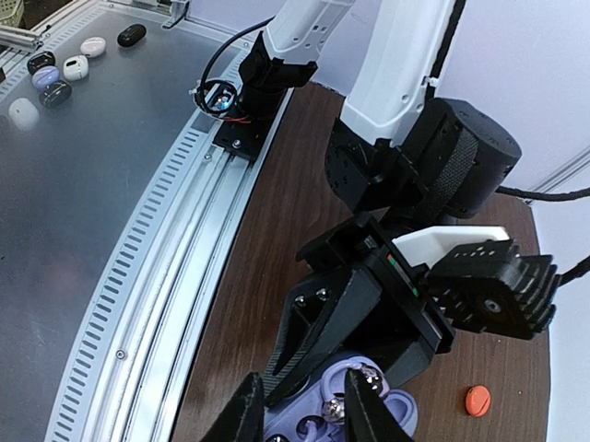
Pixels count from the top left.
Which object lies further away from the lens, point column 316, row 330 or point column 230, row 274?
point column 230, row 274
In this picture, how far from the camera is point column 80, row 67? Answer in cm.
37.9
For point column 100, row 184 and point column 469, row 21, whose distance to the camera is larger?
point column 469, row 21
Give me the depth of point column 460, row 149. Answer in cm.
16.9
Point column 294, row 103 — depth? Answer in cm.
53.1
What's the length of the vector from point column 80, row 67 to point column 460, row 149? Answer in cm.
53.9
